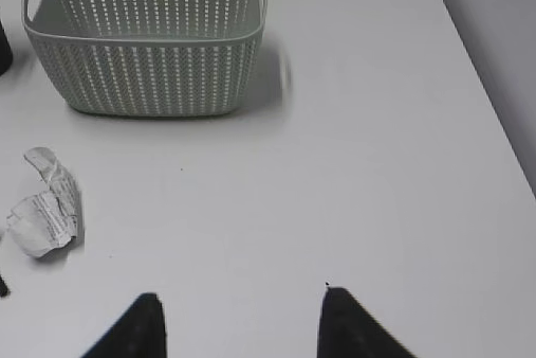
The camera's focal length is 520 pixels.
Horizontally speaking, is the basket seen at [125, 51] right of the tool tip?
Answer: no
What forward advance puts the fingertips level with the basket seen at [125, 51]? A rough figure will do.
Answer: around 338 mm
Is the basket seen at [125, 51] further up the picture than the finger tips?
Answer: yes
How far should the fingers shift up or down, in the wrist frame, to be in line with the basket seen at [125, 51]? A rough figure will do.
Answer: up 25 mm
